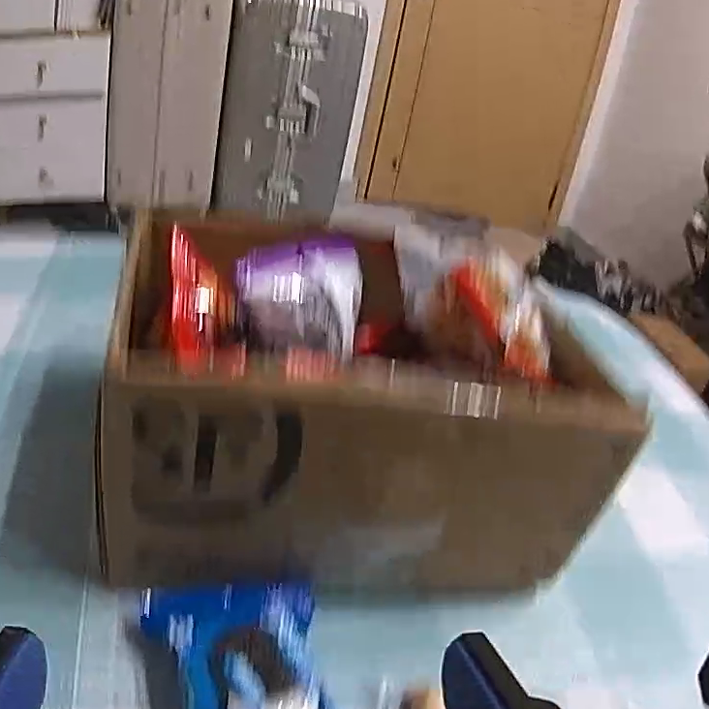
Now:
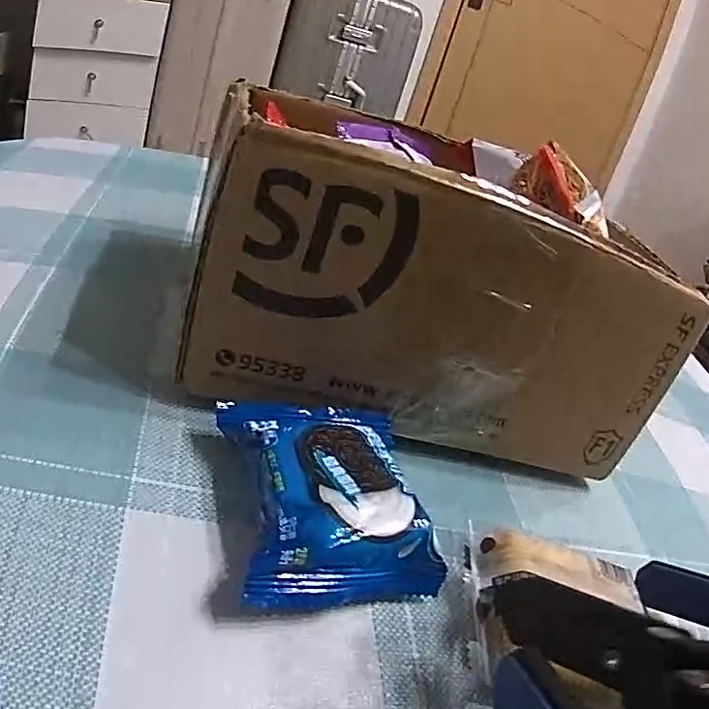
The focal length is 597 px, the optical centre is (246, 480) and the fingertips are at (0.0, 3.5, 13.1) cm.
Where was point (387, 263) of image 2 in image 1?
[278, 467]
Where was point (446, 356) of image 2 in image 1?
[357, 526]
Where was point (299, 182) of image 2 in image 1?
[173, 415]
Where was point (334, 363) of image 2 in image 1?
[248, 548]
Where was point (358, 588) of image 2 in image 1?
out of view
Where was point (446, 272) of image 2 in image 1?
[341, 462]
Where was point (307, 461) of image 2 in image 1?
[218, 673]
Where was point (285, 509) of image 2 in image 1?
out of view
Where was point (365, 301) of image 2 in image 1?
[263, 500]
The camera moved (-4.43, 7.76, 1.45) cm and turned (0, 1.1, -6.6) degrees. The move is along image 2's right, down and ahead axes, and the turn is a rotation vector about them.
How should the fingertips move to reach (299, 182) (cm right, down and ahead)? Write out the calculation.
Match in image 1: (173, 415)
Lens distortion: too large to triangulate
Depth ≈ 19.0 cm
Right of the camera ≈ 1.9 cm
Down from the camera ≈ -10.4 cm
Offset = (right, down, depth) − fingertips = (1.9, -10.4, 19.0) − (0.0, 3.5, 13.1) = (1.9, -13.9, 5.9) cm
If I closed now, would that point be between the fingertips? no
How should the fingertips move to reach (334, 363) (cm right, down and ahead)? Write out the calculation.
Match in image 1: (248, 548)
Lens distortion: small
Corrected for the turn = (248, 548) rotated by (0, -1.1, 6.6) degrees = (229, 547)
Parallax in y = 547 − 363 = 184 px
Pixels from centre = 547 − 480 = 67 px
Depth = (focal length × move down − pixels from centre × move ahead) / parallax = (597 × 7.76 − 67 × 1.45) / 184 = (4632.72 − 97.15) / 184 = 4535.57 / 184 = 24.6 cm
Right of the camera = (x − centre x) × depth / focal length = (334 − 246) × 24.6 / 597 = 3.6 cm
Down from the camera = (y − centre y) × depth / focal length = (363 − 480) × 24.6 / 597 = -4.8 cm
Offset = (right, down, depth) − fingertips = (3.6, -4.8, 24.6) − (0.0, 3.5, 13.1) = (3.6, -8.3, 11.5) cm
If I closed now, would that point be between the fingertips? no
